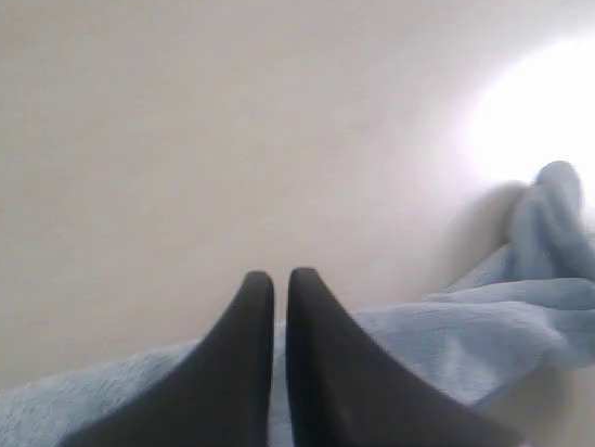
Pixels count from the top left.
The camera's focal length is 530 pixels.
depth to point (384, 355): 8.0 centimeters
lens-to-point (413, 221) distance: 46.8 centimeters
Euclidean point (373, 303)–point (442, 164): 16.7 centimeters
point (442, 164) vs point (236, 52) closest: point (236, 52)
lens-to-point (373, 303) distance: 41.6 centimeters
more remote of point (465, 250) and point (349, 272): point (465, 250)
